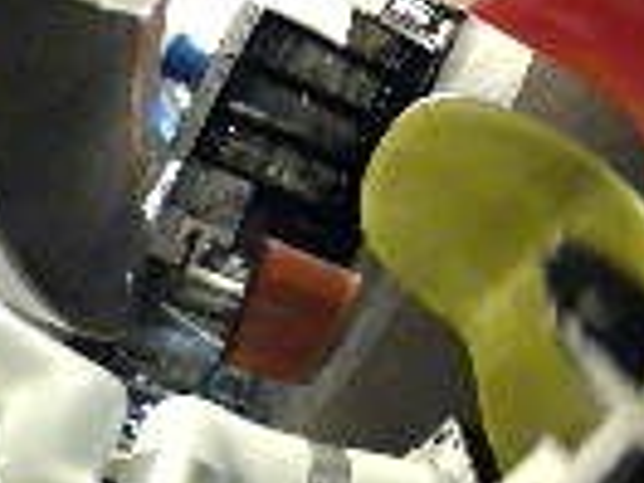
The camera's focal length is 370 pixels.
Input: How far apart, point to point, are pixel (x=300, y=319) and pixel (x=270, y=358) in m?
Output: Approximately 0.50 m
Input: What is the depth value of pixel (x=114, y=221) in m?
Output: Approximately 3.85 m
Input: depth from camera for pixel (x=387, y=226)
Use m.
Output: Approximately 0.78 m
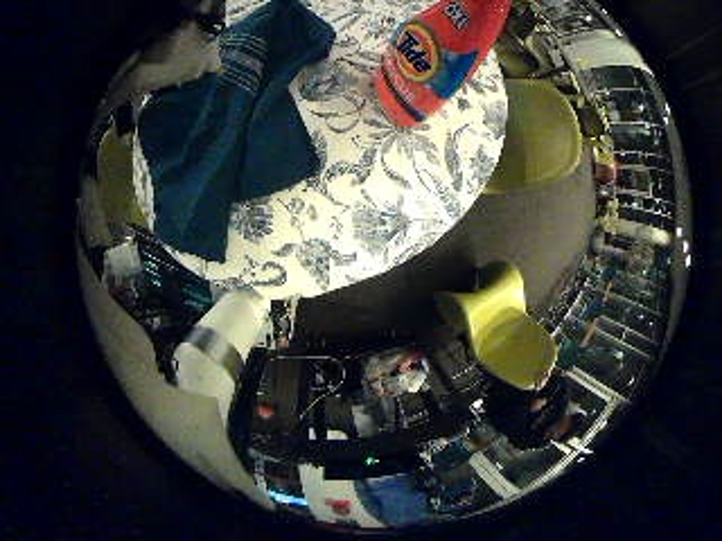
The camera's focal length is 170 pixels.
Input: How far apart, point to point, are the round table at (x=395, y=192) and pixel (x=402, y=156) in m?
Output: Approximately 0.06 m
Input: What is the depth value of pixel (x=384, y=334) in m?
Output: Approximately 1.23 m
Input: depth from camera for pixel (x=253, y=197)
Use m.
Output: Approximately 0.19 m
